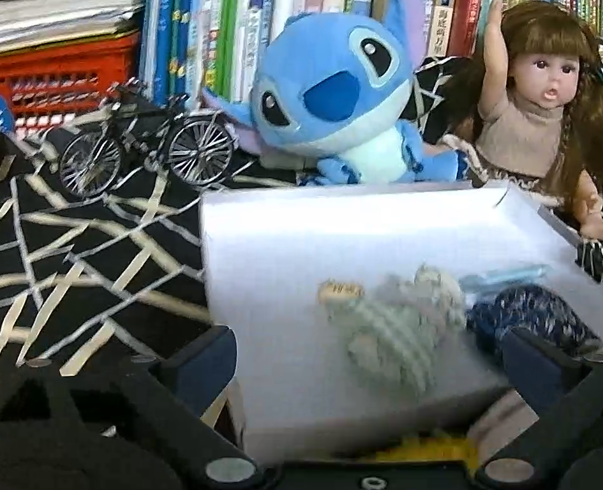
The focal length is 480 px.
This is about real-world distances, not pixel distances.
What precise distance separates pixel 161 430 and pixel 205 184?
16.37 inches

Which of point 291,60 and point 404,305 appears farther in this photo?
point 291,60

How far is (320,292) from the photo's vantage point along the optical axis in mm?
329

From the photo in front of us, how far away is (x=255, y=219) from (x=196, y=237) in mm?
51

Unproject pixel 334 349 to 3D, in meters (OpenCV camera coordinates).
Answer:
(0.018, 0.063, 0.280)

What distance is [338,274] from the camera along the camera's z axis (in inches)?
13.86

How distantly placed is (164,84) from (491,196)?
351 mm

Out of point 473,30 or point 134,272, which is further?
point 473,30

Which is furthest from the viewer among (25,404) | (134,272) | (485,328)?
(134,272)

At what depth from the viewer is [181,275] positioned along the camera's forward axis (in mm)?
344

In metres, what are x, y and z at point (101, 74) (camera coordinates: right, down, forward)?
(-0.202, -0.162, 0.418)

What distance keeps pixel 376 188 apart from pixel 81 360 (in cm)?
27.8

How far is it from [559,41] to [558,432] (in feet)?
1.402

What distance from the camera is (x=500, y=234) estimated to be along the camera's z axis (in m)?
0.407

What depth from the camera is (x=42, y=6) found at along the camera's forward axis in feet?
1.199

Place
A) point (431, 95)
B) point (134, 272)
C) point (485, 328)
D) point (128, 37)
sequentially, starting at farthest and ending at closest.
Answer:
point (431, 95) > point (128, 37) > point (134, 272) > point (485, 328)

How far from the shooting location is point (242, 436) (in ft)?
0.681

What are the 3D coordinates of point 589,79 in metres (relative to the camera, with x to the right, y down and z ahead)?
(0.291, -0.169, 0.401)

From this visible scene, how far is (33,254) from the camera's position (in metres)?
0.344

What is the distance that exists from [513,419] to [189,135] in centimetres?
37.6

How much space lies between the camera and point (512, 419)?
204 mm

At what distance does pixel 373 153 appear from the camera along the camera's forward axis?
1.380 feet

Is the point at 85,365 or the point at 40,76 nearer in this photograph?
the point at 85,365
